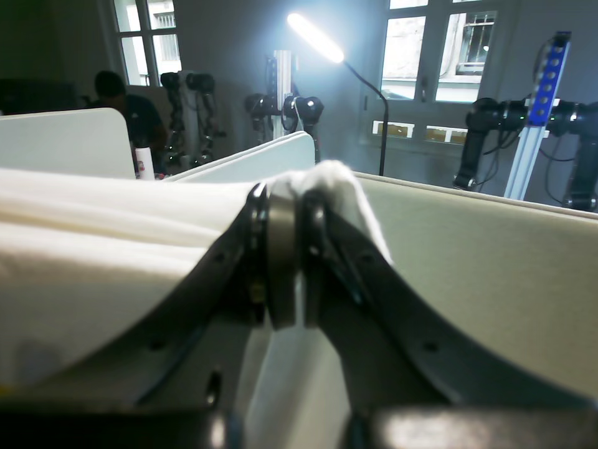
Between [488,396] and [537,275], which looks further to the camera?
[537,275]

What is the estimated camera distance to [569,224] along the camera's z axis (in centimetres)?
33.5

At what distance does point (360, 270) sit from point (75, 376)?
54 millimetres

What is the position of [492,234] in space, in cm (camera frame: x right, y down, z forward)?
(22.1, 1.2, 38.0)

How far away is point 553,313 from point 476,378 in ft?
1.379

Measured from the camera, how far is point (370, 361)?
6.8cm

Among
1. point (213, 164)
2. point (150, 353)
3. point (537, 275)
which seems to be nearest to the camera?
point (150, 353)

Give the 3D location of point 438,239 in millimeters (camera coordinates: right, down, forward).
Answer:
(174, 18, 416)

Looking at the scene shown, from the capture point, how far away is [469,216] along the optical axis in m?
0.387

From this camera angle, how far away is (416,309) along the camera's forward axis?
0.212ft

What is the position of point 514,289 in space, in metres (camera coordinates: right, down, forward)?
(0.251, 0.076, 0.386)

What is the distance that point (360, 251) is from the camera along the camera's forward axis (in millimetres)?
83

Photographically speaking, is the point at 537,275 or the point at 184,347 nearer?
the point at 184,347

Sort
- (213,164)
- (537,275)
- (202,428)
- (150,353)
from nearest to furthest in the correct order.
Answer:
1. (202,428)
2. (150,353)
3. (537,275)
4. (213,164)

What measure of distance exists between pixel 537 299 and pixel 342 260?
0.400 metres

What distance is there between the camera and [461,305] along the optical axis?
0.423 m

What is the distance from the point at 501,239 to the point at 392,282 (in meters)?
0.369

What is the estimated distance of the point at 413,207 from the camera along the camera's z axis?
0.422 meters

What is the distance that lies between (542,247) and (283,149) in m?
0.453

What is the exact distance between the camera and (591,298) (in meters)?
0.345

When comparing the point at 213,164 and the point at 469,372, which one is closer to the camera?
the point at 469,372

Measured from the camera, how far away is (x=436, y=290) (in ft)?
1.432

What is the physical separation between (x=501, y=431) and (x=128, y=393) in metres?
0.046
